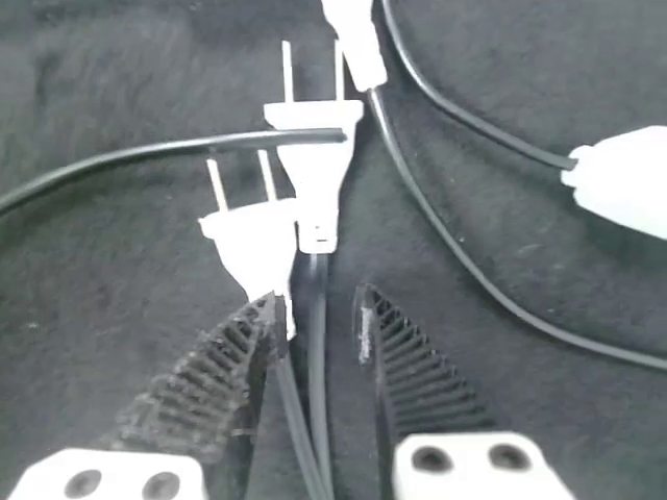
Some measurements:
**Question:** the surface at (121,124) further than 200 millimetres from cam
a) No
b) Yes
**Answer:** a)

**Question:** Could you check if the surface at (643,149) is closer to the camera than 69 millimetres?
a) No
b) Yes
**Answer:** a)

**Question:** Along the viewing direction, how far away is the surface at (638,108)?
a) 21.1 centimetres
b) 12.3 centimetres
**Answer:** b)

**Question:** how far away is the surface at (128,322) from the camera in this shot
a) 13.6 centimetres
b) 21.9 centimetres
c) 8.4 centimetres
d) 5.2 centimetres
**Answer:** a)

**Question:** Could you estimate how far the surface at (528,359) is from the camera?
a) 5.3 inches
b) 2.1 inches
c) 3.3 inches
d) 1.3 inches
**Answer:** a)

